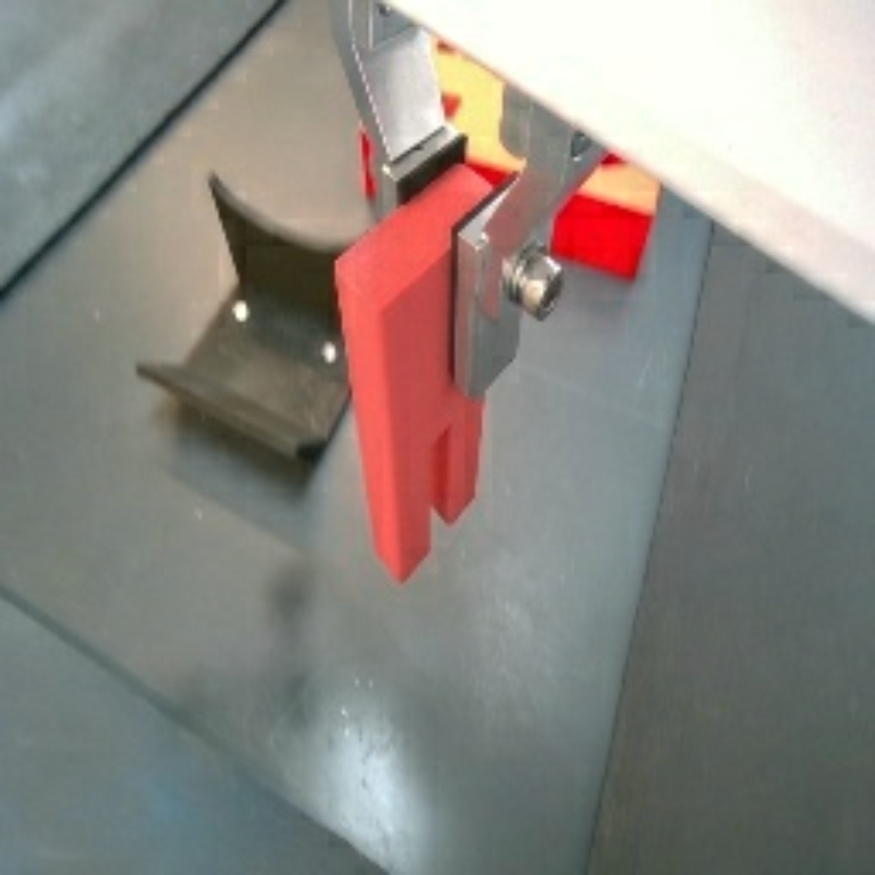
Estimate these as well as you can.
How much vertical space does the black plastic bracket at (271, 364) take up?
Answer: 2.2 in
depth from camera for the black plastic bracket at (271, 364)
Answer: 14.8 in
